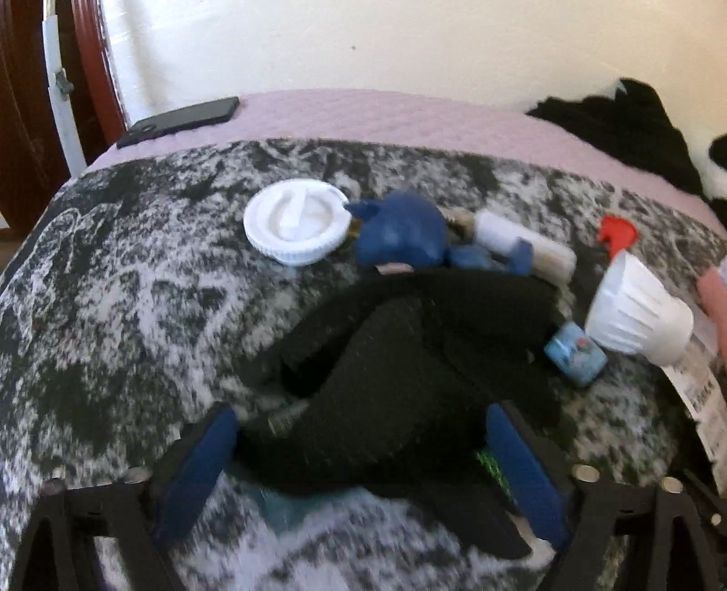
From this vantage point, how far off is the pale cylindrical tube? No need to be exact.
approximately 154 mm

